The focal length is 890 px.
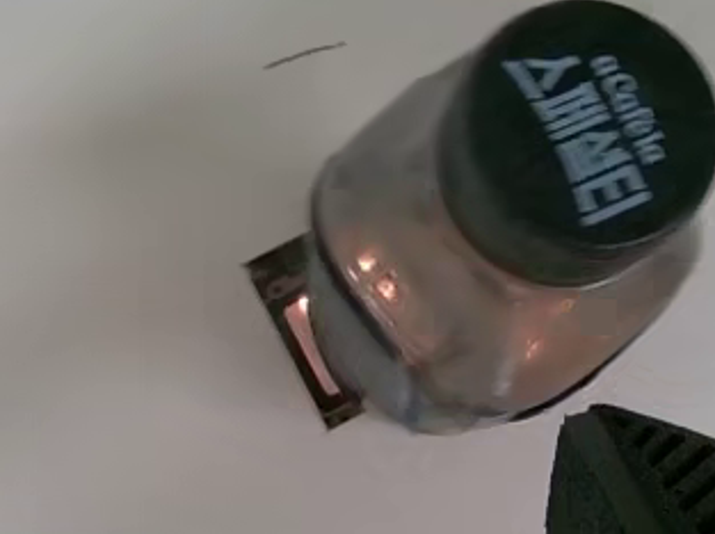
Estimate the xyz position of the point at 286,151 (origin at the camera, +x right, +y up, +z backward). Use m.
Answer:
(-0.024, 0.038, -0.305)

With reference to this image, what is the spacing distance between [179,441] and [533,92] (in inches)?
7.18

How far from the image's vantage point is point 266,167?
30.3cm

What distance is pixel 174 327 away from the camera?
28.6cm

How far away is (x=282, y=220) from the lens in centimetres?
29.9

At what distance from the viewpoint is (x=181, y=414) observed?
0.916ft

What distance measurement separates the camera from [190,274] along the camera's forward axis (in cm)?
29.1

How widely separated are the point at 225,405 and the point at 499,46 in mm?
175

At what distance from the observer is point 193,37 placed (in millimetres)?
311

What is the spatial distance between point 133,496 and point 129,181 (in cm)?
10.4

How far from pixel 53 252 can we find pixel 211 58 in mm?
85

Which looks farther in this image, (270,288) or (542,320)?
(270,288)

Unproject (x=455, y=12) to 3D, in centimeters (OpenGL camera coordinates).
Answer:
(3.3, 8.8, -32.4)

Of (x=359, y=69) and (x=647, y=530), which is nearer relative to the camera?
(x=647, y=530)

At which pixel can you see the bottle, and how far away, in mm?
[494,259], 141 mm

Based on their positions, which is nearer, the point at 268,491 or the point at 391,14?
the point at 268,491

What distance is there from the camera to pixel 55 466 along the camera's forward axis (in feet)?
0.889

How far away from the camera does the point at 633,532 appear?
92 millimetres
